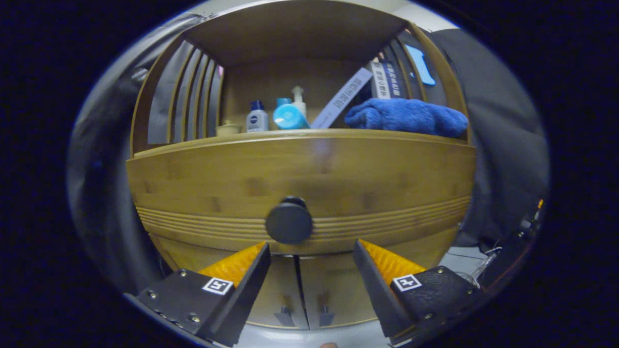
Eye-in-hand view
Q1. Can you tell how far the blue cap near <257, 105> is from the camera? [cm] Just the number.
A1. 40.5

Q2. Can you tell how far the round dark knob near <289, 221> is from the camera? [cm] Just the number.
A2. 11.9

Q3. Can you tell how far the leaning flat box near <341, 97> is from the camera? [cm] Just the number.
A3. 32.6

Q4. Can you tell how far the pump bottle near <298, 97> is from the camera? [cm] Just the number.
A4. 42.9

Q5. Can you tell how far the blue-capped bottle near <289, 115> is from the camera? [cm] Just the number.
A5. 17.9

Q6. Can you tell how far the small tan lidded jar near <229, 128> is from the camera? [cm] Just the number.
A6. 39.9

